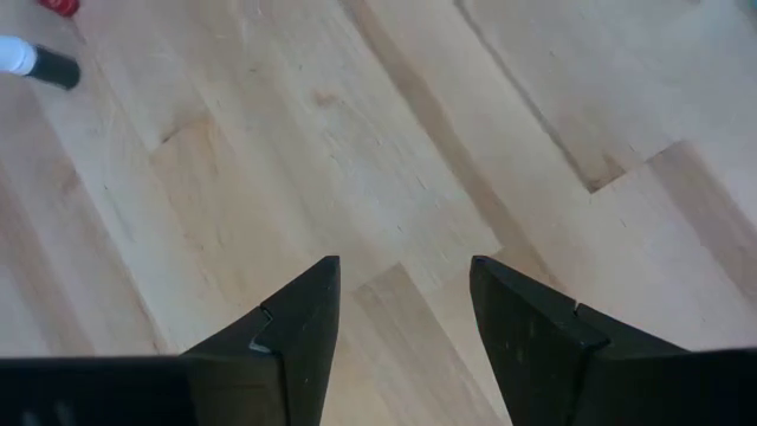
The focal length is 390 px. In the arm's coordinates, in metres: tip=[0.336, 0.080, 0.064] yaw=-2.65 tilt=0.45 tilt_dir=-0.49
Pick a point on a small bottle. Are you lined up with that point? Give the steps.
Small bottle: pixel (32, 60)
Spot straight below the gripper: (442, 255)
Error right in the image ≈ -0.204 m
Error up in the image ≈ 0.098 m
Image right, in the arm's axes = (cos(yaw), sin(yaw)) = (cos(-2.65), sin(-2.65)) = (-0.882, -0.472)
Image up, in the arm's axes = (-sin(yaw), cos(yaw)) = (0.472, -0.882)
Move = error right × image right + error up × image up = -0.204 × (-0.882, -0.472) + 0.098 × (0.472, -0.882) = (0.226, 0.010) m
Target = tip + move = (0.336, 0.080) + (0.226, 0.010) = (0.562, 0.090) m
Length of the move = √(0.226² + 0.010²) = 0.226 m
Lined up (within 0.02 m)? 0.226 ≥ 0.02, so no
